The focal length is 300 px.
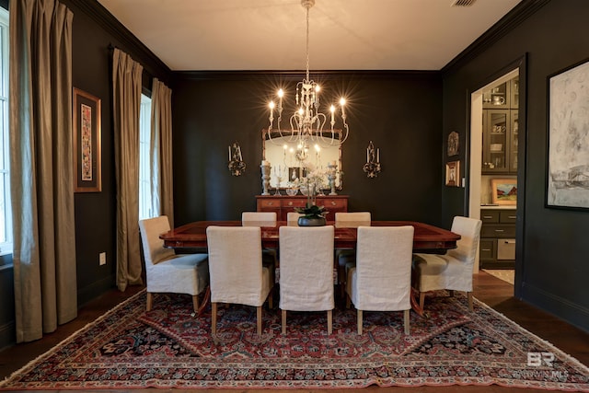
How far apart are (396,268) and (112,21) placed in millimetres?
3653

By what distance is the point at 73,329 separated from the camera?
2363 mm

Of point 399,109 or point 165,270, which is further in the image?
point 399,109

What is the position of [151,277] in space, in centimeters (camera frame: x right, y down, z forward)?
(-124, 70, 260)

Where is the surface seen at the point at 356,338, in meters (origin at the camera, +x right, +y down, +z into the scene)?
(0.46, 1.05, 2.21)

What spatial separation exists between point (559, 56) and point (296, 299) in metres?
3.01

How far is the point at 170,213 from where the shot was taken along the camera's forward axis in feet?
14.2

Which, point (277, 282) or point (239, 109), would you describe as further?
point (239, 109)

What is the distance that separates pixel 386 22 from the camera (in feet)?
10.4

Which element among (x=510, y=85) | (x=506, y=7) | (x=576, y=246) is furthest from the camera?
(x=510, y=85)

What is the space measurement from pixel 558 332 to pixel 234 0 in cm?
391

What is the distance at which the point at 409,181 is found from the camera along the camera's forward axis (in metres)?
4.75

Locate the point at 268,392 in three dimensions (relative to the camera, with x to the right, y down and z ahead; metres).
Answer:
(-0.15, 1.09, 1.66)

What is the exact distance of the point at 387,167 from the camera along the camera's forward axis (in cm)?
476

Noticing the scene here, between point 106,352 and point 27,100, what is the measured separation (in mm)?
1841

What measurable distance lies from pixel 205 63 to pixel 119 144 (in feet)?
6.09

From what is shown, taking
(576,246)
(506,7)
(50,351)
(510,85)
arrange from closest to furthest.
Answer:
(50,351) < (576,246) < (506,7) < (510,85)

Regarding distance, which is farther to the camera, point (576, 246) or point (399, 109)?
point (399, 109)

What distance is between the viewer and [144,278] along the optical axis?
148 inches

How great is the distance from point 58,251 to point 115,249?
99 centimetres

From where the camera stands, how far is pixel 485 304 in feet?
9.52

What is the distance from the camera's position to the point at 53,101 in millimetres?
2371

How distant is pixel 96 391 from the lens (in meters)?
1.67
